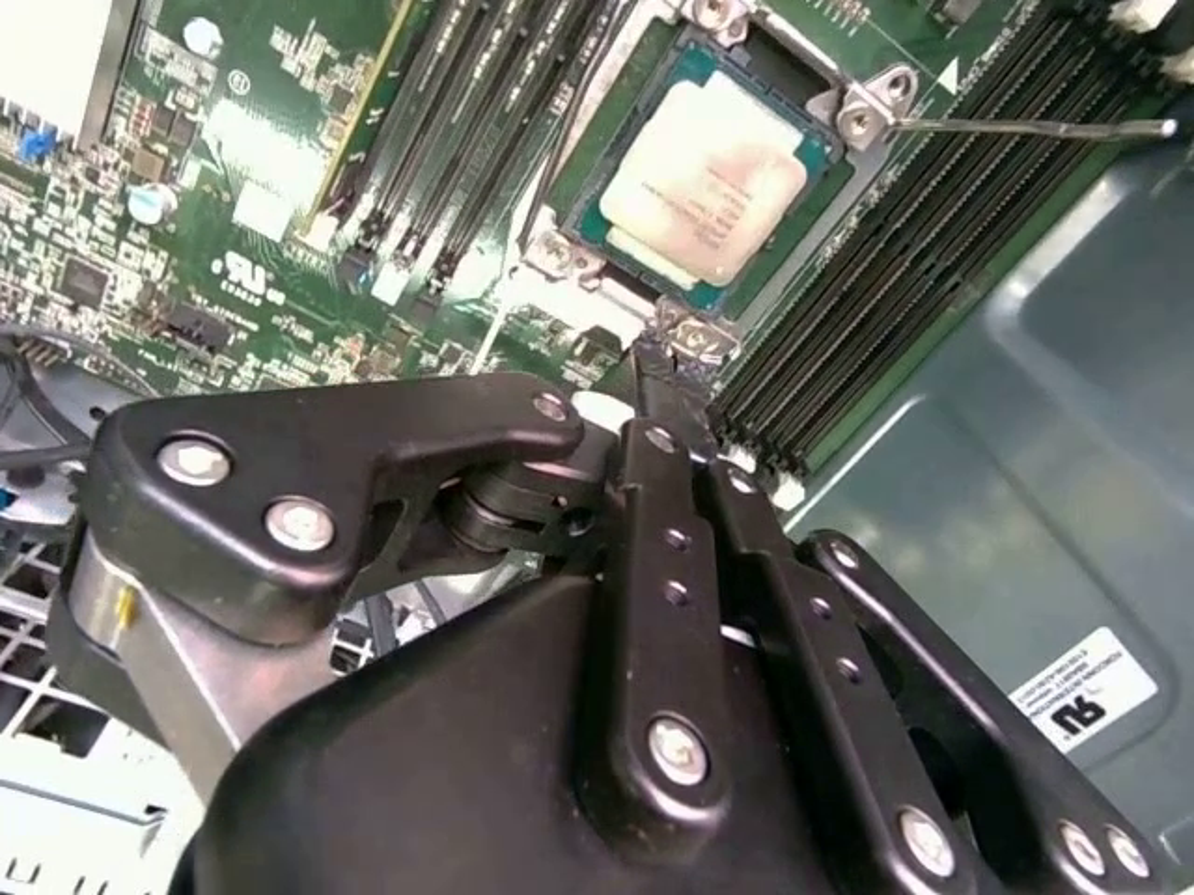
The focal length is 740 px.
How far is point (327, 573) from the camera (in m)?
0.07
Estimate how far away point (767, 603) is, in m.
0.10
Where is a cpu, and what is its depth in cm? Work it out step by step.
Position in the image: (709, 172)
Opposite edges: (647, 265), (762, 102)
Span in pixels = √((762 − 647)² + (265 − 102)²) = 199 px
Real span ≈ 4.9 cm
Distance from the camera = focal length × real span / span in pixels = 740 × 4.9 / 199 = 18.2 cm
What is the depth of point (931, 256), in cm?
20.7
